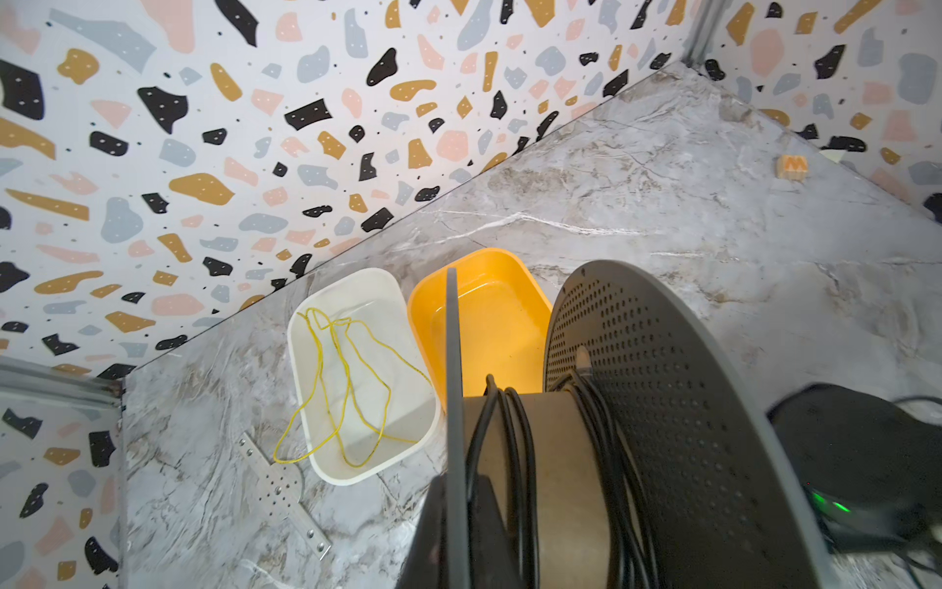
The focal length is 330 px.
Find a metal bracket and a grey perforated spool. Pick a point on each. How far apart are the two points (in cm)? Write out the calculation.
Metal bracket: pixel (279, 477), depth ≈ 43.3 cm
Grey perforated spool: pixel (737, 534), depth ≈ 7.3 cm
Difference in the image plane ≈ 34.1 cm
Depth difference = 43.3 − 7.3 = 36.0 cm
Straight-line distance = √(difference in the image plane² + depth difference²) = √(34.1² + 36.0²) = 49.6 cm
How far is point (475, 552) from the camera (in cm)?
6.9
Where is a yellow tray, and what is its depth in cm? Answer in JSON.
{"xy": [505, 307], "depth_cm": 47.1}
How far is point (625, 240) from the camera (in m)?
0.485
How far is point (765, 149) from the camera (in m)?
0.504
